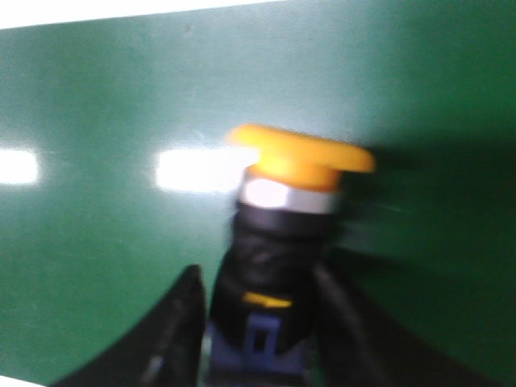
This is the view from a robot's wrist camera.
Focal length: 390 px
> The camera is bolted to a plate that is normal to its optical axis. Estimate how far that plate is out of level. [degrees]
Around 16 degrees
